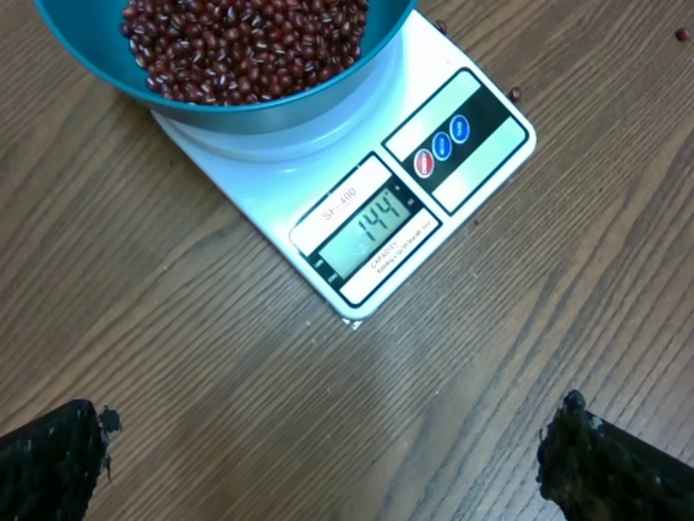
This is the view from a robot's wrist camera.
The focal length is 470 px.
Q: How far does point (297, 368) lie from the point of view of this shot?
A. 0.259 m B. 0.119 m
A: A
Q: Tell me the distance from the camera to point (420, 497).
A. 0.139 m B. 0.814 m C. 0.250 m D. 0.452 m
A: C
Q: Tell me the distance from the viewpoint to point (677, 384).
A. 0.531 m B. 0.264 m
A: B
Q: What depth does the camera see point (177, 391) at?
A. 0.255 m B. 0.121 m C. 0.535 m D. 1.124 m
A: A
Q: Need depth of point (385, 100) from the camera.
A. 0.260 m B. 0.032 m C. 0.130 m D. 0.065 m
A: A
Q: Find the distance between point (380, 390) and the camera.
A. 0.410 m B. 0.258 m
A: B
